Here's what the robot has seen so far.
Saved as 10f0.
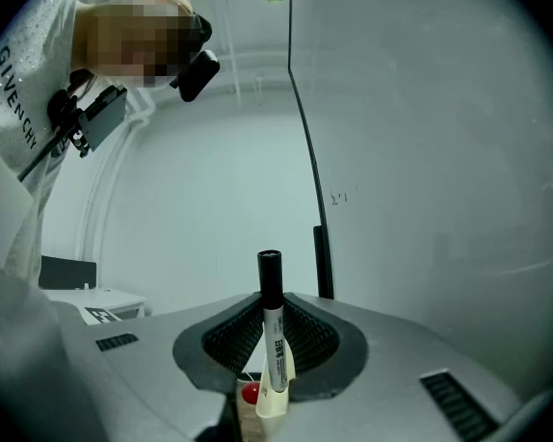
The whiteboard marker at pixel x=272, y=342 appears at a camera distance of 0.3 ft.
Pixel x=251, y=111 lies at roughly 5.6 ft from the camera.
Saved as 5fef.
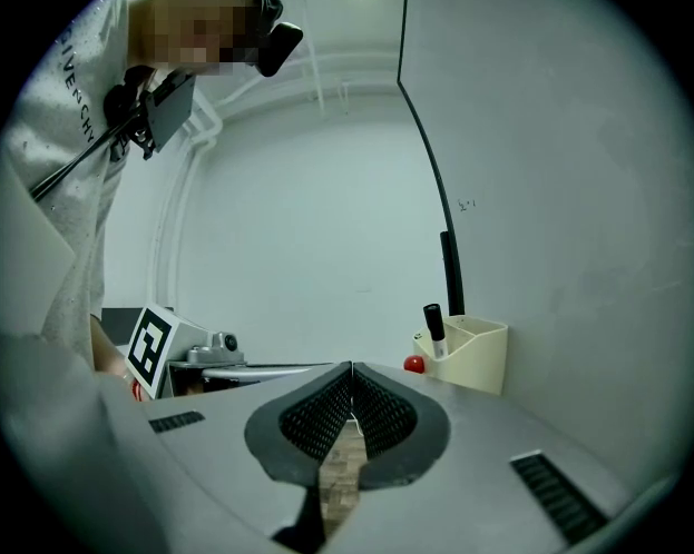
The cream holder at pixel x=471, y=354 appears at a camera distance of 0.5 ft.
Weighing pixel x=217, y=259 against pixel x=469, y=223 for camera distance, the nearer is pixel x=469, y=223.
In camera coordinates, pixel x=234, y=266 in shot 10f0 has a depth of 4.0 ft.
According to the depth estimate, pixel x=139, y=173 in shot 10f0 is 4.6 ft from the camera.
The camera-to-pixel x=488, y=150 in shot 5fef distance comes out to 0.6 ft.
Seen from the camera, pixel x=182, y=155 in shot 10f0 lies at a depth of 4.9 ft.
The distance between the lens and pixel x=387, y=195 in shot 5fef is 4.7 ft.
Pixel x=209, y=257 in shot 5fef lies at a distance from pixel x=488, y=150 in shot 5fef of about 6.9 ft.
